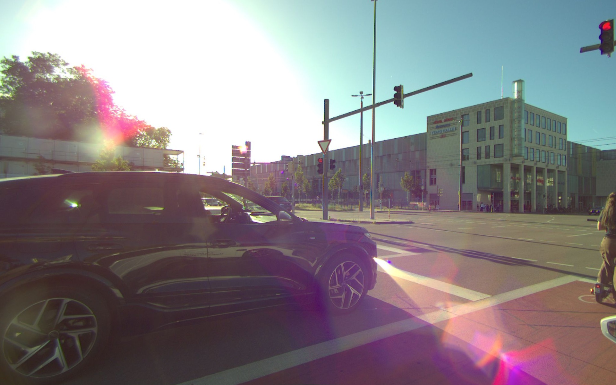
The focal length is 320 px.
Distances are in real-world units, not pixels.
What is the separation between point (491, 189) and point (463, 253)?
75319 mm

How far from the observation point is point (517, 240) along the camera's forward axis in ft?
35.0

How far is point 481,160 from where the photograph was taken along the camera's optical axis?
6363 cm

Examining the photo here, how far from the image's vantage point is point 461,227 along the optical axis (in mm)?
14714

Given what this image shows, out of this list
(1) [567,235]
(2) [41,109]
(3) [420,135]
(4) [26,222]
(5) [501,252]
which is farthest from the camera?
(3) [420,135]

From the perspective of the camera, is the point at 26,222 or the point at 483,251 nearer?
the point at 26,222

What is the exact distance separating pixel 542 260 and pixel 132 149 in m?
48.0

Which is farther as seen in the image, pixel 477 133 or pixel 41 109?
pixel 477 133

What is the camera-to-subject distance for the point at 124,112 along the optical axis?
50.9m

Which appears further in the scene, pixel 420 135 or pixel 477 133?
pixel 420 135

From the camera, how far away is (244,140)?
109ft

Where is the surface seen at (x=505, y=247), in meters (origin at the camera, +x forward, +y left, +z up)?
(9.31, -5.75, -1.49)

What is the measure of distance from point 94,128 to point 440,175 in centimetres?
6661

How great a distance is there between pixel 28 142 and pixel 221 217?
4723cm

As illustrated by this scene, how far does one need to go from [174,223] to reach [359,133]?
39.4 m

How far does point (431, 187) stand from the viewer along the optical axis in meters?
72.5

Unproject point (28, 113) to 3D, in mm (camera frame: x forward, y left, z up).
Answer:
(46371, 41423, 11517)

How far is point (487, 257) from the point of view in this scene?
7618 millimetres

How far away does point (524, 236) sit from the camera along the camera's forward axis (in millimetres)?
11917

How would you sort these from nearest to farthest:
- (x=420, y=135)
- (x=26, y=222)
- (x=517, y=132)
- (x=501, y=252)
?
(x=26, y=222), (x=501, y=252), (x=517, y=132), (x=420, y=135)

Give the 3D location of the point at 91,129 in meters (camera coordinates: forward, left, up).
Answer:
(48.61, 33.61, 9.67)

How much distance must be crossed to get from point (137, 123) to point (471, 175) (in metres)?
70.1

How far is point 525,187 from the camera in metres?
71.5
